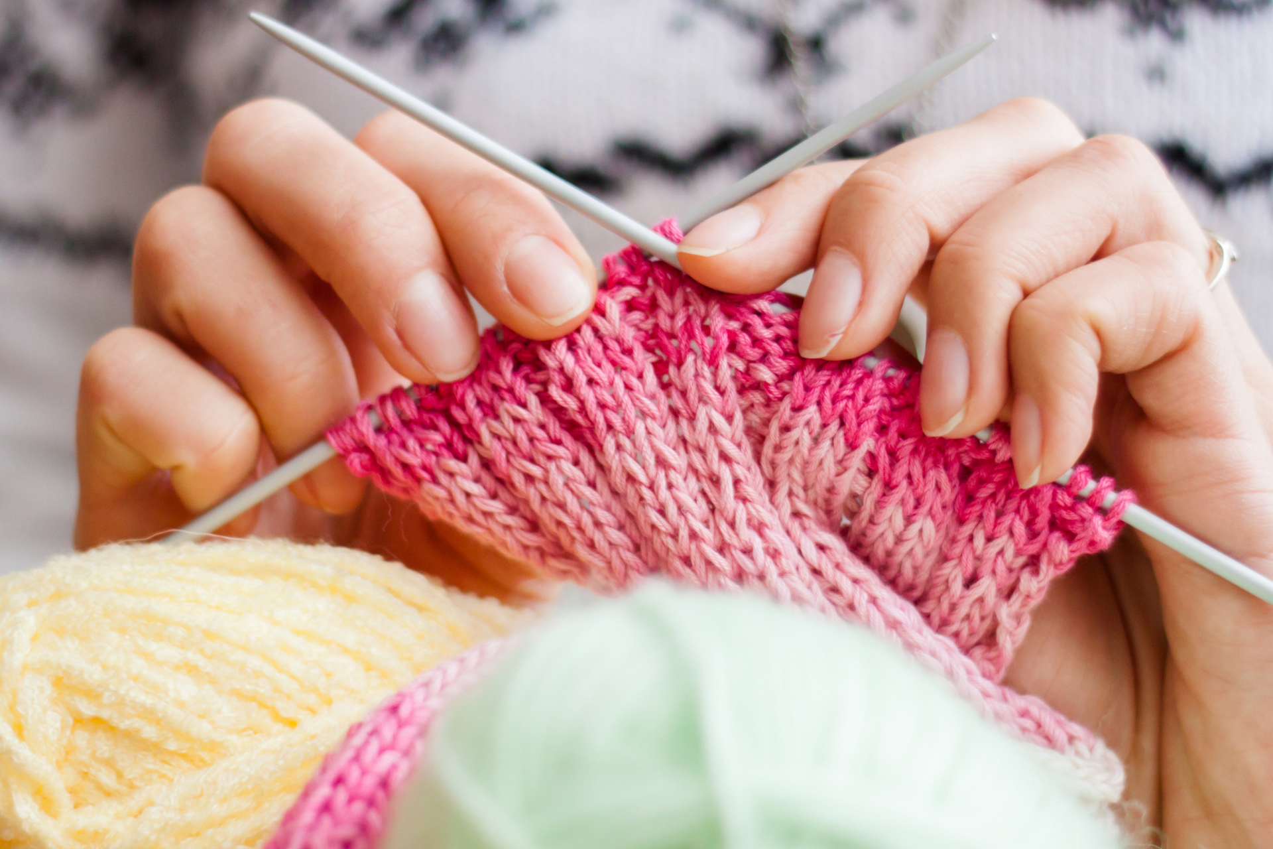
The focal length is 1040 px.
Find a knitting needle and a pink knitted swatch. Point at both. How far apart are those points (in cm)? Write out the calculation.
Knitting needle: at (557, 191), depth ≈ 14.9 cm
Pink knitted swatch: at (742, 479), depth ≈ 15.2 cm
Gap across the image ≈ 5.0 cm
Depth gap = 15.2 − 14.9 = 0.3 cm
Straight-line distance = √(gap across the image² + depth gap²) = √(5.0² + 0.3²) = 5.0 cm
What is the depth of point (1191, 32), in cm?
22.6
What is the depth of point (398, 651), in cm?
15.4
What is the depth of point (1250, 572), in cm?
14.5
